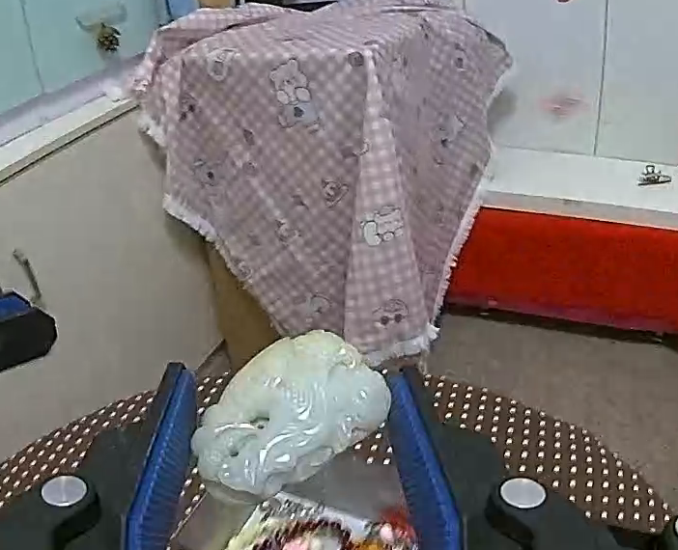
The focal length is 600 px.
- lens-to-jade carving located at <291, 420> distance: 5 in
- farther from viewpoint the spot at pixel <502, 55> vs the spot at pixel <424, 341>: the spot at pixel <502, 55>
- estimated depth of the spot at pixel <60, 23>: 37 in
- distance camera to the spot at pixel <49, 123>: 39 in
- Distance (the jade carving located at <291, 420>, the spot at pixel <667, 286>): 57 in
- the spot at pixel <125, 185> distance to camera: 43 in
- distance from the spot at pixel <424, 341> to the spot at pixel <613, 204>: 24 in
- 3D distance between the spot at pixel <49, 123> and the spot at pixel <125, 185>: 8 in
